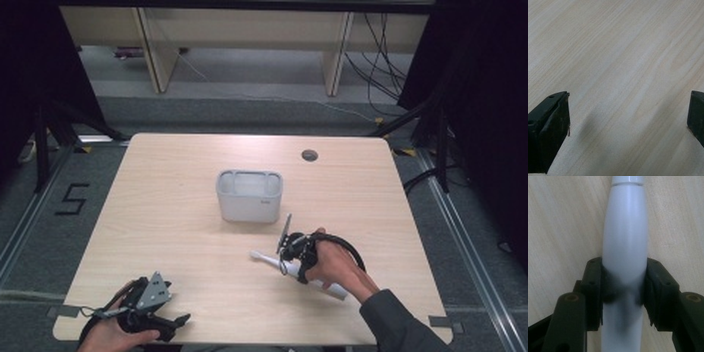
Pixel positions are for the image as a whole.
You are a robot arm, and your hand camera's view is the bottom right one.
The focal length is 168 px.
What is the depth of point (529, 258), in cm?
10.8
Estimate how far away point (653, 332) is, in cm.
12.6
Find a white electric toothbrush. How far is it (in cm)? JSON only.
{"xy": [624, 244], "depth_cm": 7.5}
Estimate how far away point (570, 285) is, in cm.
11.4
